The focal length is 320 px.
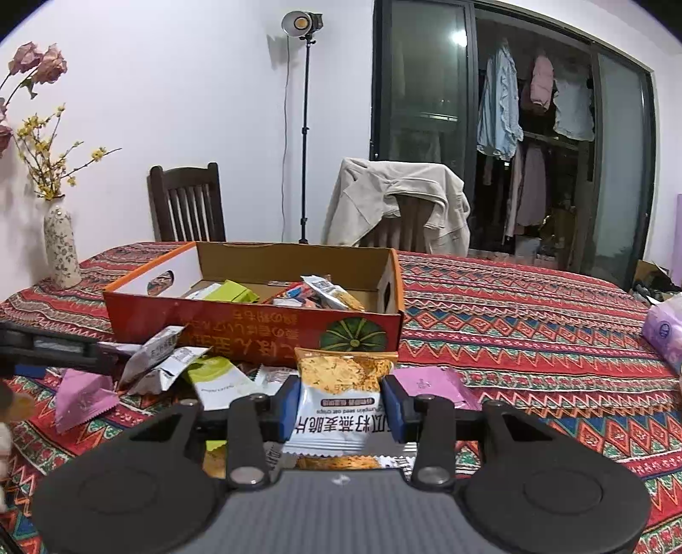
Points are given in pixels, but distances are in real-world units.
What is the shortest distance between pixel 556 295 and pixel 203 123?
132.4cm

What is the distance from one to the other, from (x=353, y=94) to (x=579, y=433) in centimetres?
202.6

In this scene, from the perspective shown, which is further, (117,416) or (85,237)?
(85,237)

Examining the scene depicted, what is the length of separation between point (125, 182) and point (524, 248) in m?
3.76

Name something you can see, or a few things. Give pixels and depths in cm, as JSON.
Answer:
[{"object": "counter", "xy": [533, 341], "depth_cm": 35.9}, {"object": "orange-and-white oat-crisp packet", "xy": [339, 399], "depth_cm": 12.7}, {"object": "stand", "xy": [304, 128], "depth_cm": 165.3}, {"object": "beige jacket", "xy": [413, 175], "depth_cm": 113.3}, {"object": "red cardboard box", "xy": [256, 328], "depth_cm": 27.5}, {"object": "dark wooden chair", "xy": [188, 205], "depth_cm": 103.1}]

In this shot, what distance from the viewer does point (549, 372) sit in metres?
0.29

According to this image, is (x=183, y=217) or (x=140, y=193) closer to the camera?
(x=140, y=193)

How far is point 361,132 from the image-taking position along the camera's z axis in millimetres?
1755

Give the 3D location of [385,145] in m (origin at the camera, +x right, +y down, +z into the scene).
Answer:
(0.276, -1.039, 1.835)

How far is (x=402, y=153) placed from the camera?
190.5 cm

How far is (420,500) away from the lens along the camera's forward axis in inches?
1.92

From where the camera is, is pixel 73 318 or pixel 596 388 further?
pixel 73 318

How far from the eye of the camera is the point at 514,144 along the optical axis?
6.719ft

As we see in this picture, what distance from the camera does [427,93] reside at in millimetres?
1699

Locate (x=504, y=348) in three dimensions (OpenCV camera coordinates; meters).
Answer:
(0.195, 0.049, 0.343)

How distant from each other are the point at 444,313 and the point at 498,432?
0.37 metres

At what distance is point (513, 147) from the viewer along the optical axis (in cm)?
206.9

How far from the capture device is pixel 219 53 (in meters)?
0.99
